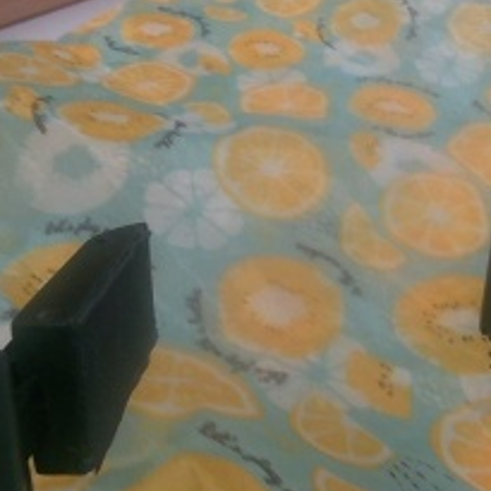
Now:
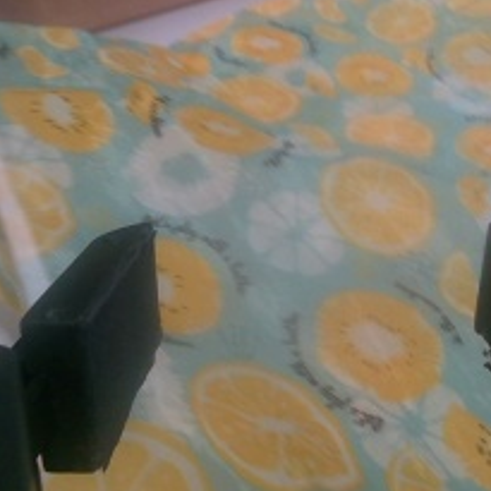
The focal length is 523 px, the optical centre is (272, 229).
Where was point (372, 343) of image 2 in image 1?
[274, 300]
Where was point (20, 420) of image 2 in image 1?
on the gripper
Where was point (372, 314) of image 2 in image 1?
[273, 274]
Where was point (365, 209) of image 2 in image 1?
[260, 176]
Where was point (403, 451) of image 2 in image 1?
[309, 394]
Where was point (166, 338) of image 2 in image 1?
hidden
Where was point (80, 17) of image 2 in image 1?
out of view
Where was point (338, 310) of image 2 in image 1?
[240, 274]
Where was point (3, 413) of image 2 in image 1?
on the gripper
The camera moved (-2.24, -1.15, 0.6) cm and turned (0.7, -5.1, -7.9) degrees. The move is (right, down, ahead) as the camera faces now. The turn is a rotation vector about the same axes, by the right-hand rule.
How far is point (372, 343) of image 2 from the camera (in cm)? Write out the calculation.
In image 1: (274, 300)
Lens distortion: small
Without the rotation = (274, 300) rotated by (-0.7, 5.1, 7.9) degrees = (310, 310)
Parallax in x = 310 - 372 = -62 px
Pixels from centre = 310 - 272 = 38 px
Depth = (focal length * move right - pixels from centre * move ahead) / parallax = (523 * (-2.24) - 38 * 0.6) / (-62) = (-1171.52 - 22.8) / (-62) = -1194.32 / (-62) = 19.3 cm
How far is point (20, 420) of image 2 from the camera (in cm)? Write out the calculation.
In image 1: it moves with the camera, so can't triangulate
Estimated depth: about 5.6 cm
